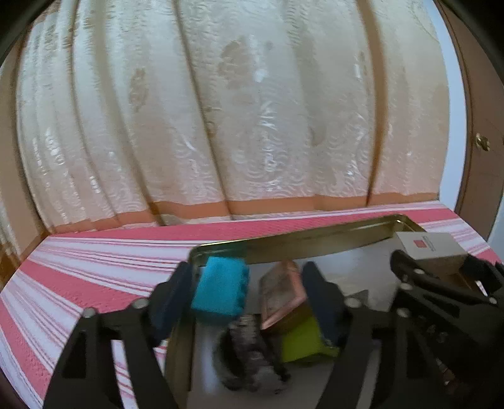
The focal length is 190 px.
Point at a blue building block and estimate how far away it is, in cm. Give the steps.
Location: (223, 286)
Endpoints: (197, 285), (246, 295)
Size in pixels = √((246 − 197)² + (295 − 285)²) = 50 px
Actual size ≈ 4.5 cm
Depth = focal length × actual size / size in pixels = 190 × 4.5 / 50 = 17.1 cm
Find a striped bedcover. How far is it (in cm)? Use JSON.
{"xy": [104, 270], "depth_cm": 24.8}
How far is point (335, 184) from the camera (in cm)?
31.8
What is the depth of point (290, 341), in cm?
11.5
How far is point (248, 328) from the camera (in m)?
0.13
